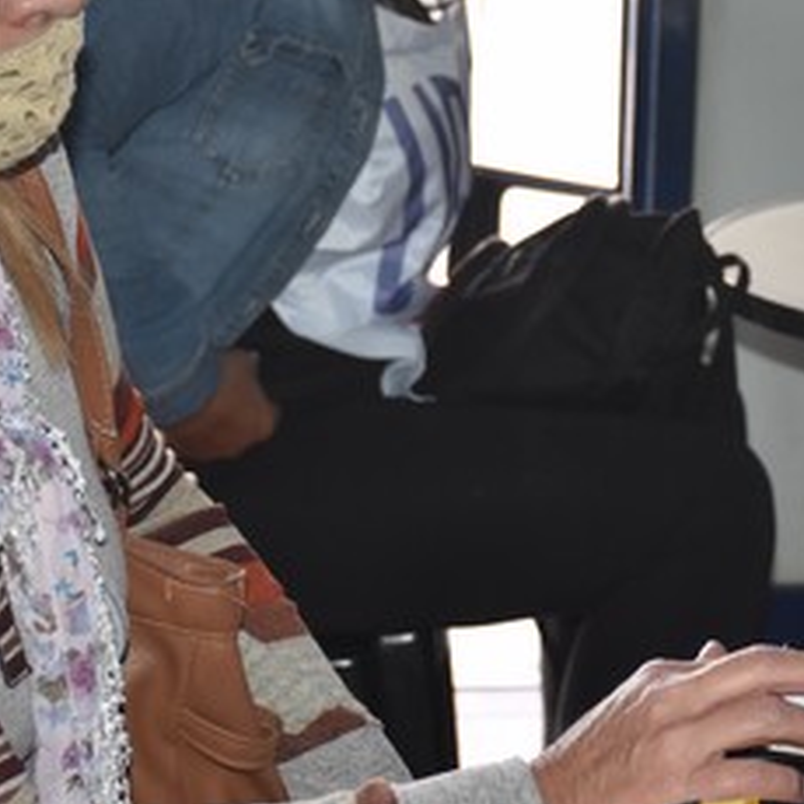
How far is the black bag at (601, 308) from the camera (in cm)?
283.8
